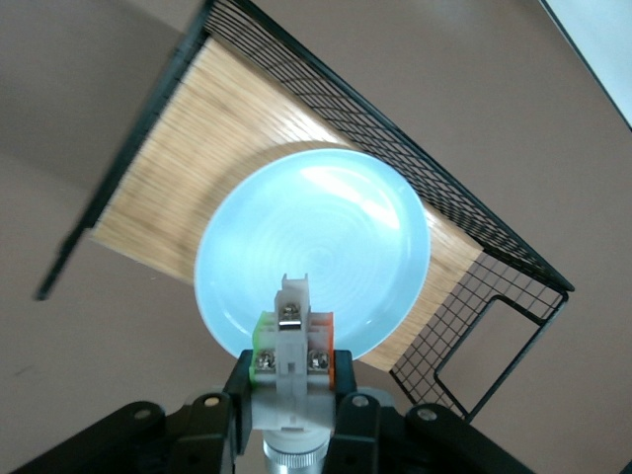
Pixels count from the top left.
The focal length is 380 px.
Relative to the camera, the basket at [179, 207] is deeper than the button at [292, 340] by 125 millimetres.
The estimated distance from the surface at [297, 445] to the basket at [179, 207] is 175 millimetres.
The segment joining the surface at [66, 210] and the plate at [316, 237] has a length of 267 millimetres.
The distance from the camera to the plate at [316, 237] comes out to 293 millimetres.
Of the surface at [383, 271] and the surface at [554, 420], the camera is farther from the surface at [554, 420].
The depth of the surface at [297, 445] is 143 millimetres.
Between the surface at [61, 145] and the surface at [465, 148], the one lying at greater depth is the surface at [465, 148].
